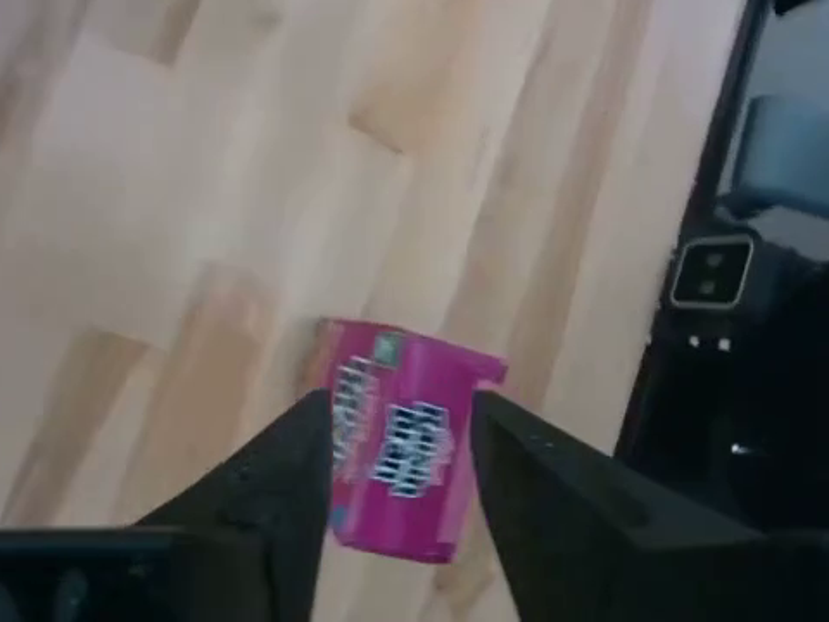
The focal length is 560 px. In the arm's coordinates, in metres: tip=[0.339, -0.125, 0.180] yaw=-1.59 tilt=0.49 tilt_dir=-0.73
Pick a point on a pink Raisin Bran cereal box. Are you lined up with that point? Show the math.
Pink Raisin Bran cereal box: pixel (403, 379)
Spot straight below the gripper: (254, 359)
Error right in the image ≈ 0.028 m
Error up in the image ≈ 0.000 m
Image right, in the arm's axes = (cos(yaw), sin(yaw)) = (cos(-1.59), sin(-1.59)) = (-0.019, -1.000)
Image up, in the arm's axes = (-sin(yaw), cos(yaw)) = (1.000, -0.019)
Move = error right · image right + error up · image up = 0.028 · (-0.019, -1.000) + 0.000 · (1.000, -0.019) = (-0.001, -0.028) m
Goal = tip + move = (0.339, -0.125) + (-0.001, -0.028) = (0.338, -0.153) m
Length of the move = √((-0.001)² + (-0.028)²) = 0.028 m
Lined up (within 0.02 m)? 0.028 ≥ 0.02, so no
